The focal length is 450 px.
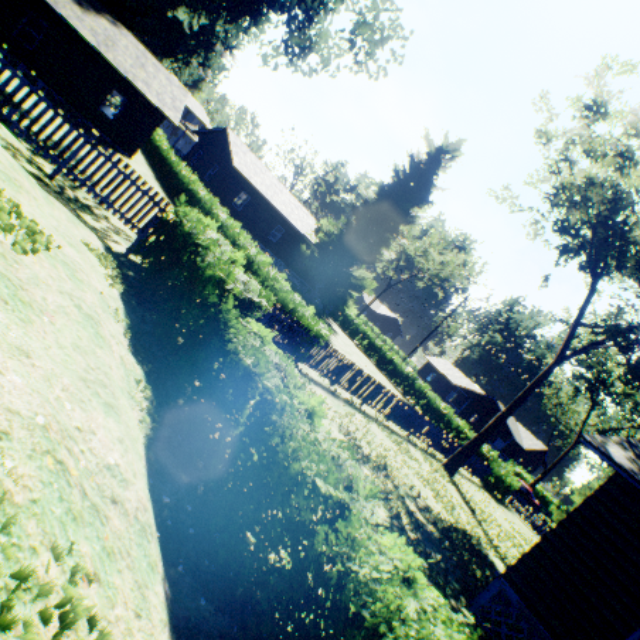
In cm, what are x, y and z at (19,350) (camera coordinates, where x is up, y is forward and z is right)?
(-23, 324, -223)

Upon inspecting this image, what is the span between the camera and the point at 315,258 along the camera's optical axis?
147ft

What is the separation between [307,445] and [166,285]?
19.4 feet

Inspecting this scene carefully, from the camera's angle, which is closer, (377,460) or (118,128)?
(377,460)

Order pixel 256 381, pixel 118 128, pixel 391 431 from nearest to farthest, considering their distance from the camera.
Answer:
pixel 256 381, pixel 391 431, pixel 118 128

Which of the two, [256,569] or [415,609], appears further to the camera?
[256,569]

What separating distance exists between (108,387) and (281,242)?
132ft

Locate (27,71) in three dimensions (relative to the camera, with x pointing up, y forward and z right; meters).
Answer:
(13.59, 24.11, -16.03)

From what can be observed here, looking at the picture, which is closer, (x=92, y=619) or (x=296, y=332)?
(x=92, y=619)

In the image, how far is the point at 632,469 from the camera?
29.8ft

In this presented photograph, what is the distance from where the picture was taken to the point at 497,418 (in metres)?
24.4

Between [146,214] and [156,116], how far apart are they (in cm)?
1937

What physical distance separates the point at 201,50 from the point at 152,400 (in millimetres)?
48257

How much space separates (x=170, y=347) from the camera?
27.6 ft

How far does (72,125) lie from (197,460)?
317 inches

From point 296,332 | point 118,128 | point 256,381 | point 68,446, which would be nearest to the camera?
point 68,446

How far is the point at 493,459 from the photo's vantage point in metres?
35.5

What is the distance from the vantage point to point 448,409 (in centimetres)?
4001

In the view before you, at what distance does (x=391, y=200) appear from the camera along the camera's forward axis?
136 ft

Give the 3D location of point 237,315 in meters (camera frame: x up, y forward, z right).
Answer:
(0.08, 7.62, -1.42)

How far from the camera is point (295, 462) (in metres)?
5.03

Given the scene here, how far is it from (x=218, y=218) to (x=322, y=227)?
19.6m

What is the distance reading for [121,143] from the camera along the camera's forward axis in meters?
27.4
